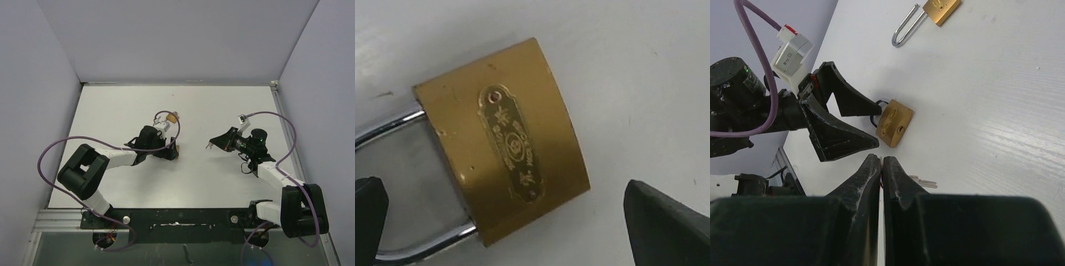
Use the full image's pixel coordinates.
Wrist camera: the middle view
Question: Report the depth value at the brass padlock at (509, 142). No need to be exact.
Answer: Approx. 15 cm.

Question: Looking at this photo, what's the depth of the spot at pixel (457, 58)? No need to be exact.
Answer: Approx. 16 cm.

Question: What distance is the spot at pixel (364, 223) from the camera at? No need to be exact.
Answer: Approx. 13 cm.

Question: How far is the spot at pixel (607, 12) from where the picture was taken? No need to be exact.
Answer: Approx. 19 cm.

